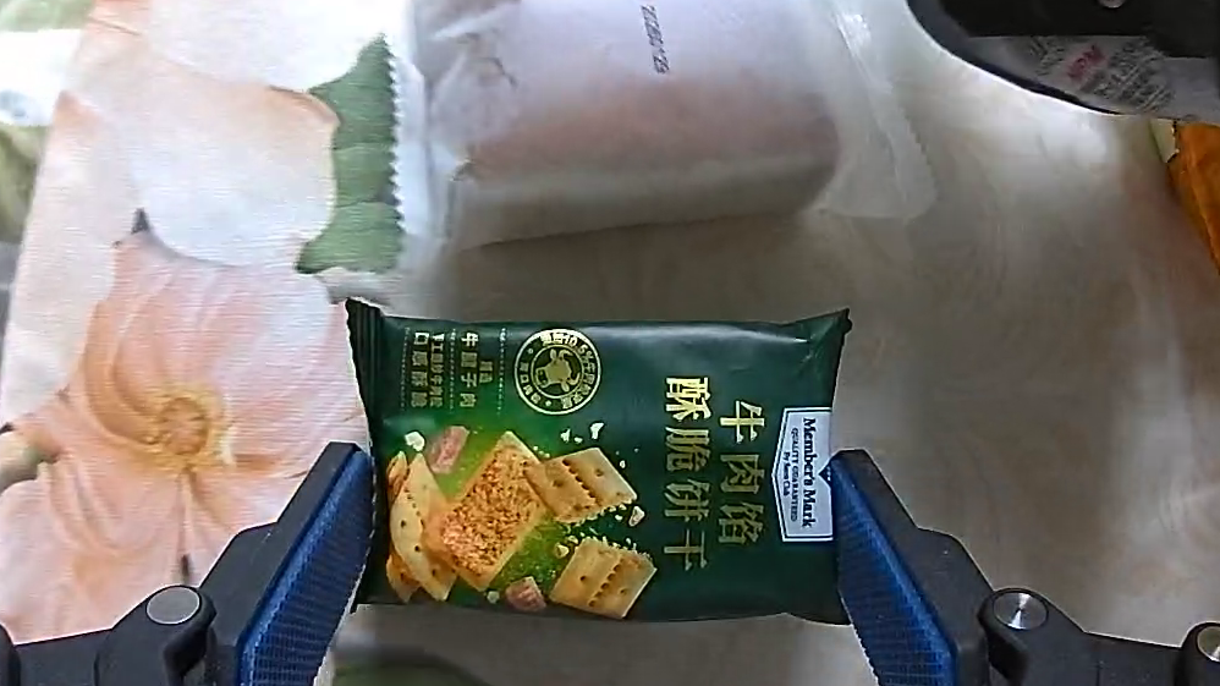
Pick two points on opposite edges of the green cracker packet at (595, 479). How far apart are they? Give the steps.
Actual size ≈ 4.5 cm
Endpoints: (593, 615), (599, 324)
Apparent size = sqrt((599 - 593)^2 + (615 - 324)^2) = 291 px
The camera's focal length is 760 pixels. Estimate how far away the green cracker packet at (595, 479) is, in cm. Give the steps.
Depth = focal length * actual size / apparent size = 760 * 4.5 / 291 = 11.8 cm
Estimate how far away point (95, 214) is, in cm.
13.8
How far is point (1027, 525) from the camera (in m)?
0.143
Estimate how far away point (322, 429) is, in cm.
13.2
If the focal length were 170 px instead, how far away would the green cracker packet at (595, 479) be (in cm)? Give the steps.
Depth = focal length * actual size / apparent size = 170 * 4.5 / 291 = 2.6 cm
